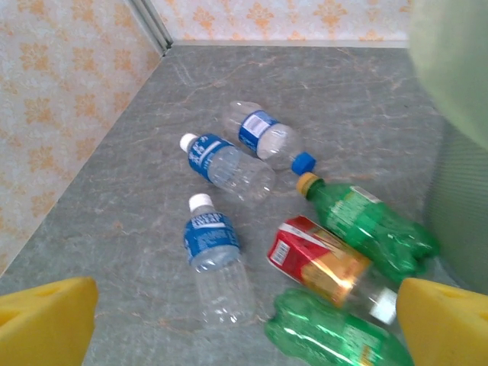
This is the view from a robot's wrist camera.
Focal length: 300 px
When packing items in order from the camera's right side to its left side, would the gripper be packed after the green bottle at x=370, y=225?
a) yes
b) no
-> a
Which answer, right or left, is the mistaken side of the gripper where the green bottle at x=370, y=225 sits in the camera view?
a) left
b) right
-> a
